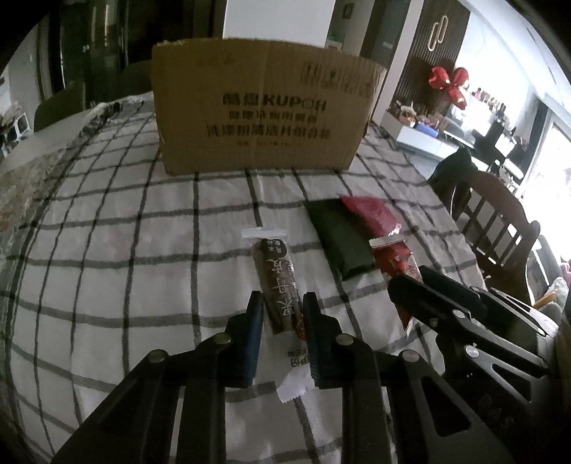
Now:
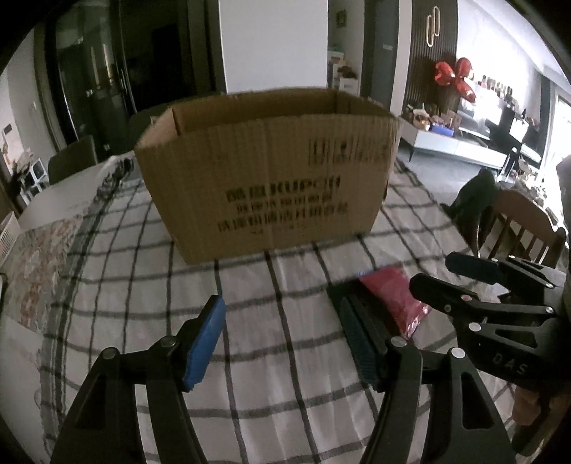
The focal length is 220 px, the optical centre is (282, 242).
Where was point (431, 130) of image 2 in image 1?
[415, 128]
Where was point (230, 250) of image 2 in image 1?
[212, 161]
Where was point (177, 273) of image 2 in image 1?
[155, 183]
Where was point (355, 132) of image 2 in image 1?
[344, 65]
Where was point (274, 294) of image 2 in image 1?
[251, 203]
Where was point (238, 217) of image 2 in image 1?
[228, 123]
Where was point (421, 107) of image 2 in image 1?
[410, 105]
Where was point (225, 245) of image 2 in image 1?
[208, 155]
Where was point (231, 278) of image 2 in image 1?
[209, 188]
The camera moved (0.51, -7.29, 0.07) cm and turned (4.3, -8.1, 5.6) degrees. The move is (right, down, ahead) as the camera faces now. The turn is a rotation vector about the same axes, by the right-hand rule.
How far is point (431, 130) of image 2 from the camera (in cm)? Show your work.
Same point in image 1: (415, 128)
Lens distortion: too large to triangulate
Depth by eye ≈ 156.4 cm
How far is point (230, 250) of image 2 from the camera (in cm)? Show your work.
Same point in image 1: (212, 161)
Lens distortion: too large to triangulate
Depth by eye ≈ 23.2 cm
